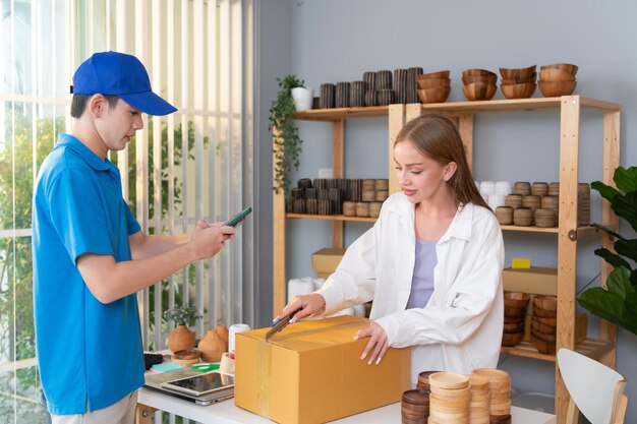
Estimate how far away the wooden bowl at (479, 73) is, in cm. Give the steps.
Edge pixels: (462, 72), (497, 75)
Physical span ≈ 17.2 cm
Span in pixels = √((497 - 462)² + (75 - 72)²) = 35 px
Focal length ≈ 740 px
Depth = focal length × physical span / span in pixels = 740 × 17.2 / 35 = 363.7 cm
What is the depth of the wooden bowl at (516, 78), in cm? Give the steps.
Edge pixels: (500, 78), (536, 78)
Physical span ≈ 17.1 cm
Span in pixels = 536 - 500 = 36 px
Depth = focal length × physical span / span in pixels = 740 × 17.1 / 36 = 351.5 cm
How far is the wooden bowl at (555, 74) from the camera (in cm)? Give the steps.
Edge pixels: (538, 74), (575, 74)
Physical span ≈ 17.3 cm
Span in pixels = 575 - 538 = 37 px
Depth = focal length × physical span / span in pixels = 740 × 17.3 / 37 = 346.0 cm
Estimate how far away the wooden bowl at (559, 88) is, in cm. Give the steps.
Edge pixels: (538, 87), (576, 87)
Physical span ≈ 17.7 cm
Span in pixels = 576 - 538 = 38 px
Depth = focal length × physical span / span in pixels = 740 × 17.7 / 38 = 344.7 cm
